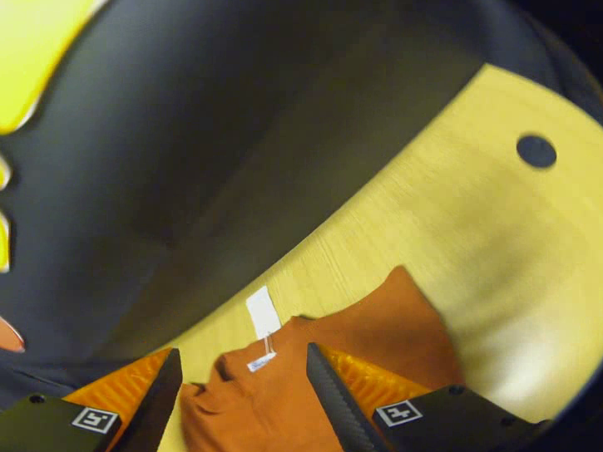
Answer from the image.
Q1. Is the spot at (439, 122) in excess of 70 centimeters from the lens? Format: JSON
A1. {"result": false}

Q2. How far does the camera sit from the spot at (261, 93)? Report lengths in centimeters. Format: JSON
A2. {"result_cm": 18.2}

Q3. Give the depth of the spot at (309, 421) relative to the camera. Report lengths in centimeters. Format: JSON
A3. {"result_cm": 22.3}

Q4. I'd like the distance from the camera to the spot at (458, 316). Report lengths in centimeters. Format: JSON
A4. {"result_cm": 21.0}

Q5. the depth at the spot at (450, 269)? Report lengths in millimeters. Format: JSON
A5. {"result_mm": 239}

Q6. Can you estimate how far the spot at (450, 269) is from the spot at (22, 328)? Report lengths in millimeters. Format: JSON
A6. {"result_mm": 618}

